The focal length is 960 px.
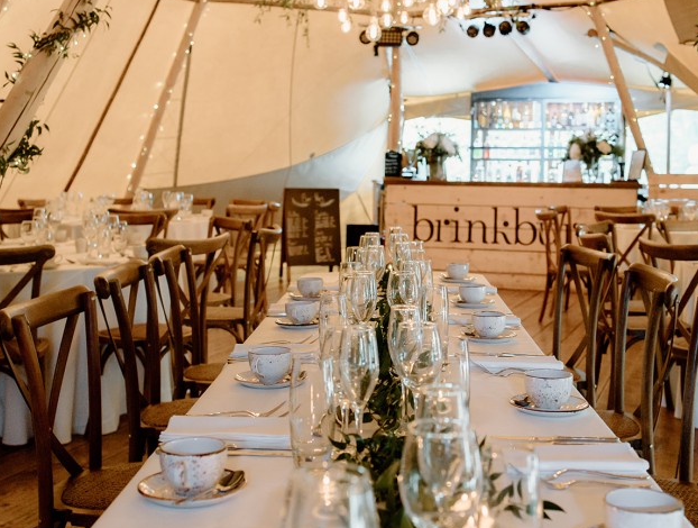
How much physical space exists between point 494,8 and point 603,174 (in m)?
4.14

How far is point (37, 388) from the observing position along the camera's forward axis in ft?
6.97

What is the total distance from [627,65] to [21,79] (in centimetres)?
1032

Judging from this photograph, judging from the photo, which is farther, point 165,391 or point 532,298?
point 532,298

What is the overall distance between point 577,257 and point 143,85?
301 inches

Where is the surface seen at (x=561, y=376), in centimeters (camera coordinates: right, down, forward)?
(45, 24, 204)

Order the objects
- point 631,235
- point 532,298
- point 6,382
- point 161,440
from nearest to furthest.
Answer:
point 161,440, point 6,382, point 631,235, point 532,298

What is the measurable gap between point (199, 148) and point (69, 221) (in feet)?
16.1

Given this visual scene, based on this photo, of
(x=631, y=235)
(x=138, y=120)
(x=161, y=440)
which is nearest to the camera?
(x=161, y=440)

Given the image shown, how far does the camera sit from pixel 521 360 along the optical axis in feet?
8.17

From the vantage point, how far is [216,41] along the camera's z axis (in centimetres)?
1099

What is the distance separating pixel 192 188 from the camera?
12003mm

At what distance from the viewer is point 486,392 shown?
219cm

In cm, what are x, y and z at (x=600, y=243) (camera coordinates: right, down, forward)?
(115, -9, 439)

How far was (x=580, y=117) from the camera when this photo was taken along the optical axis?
14944 mm

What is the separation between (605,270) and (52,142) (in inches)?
291

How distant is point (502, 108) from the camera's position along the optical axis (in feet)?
49.7

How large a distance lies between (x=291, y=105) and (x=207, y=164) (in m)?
1.28

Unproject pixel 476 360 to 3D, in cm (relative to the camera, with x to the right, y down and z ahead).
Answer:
(33, 25, 249)

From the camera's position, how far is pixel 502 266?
9.43 metres

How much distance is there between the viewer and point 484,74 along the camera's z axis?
14183mm

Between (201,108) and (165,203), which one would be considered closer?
(165,203)

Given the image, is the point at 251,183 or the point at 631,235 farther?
the point at 251,183
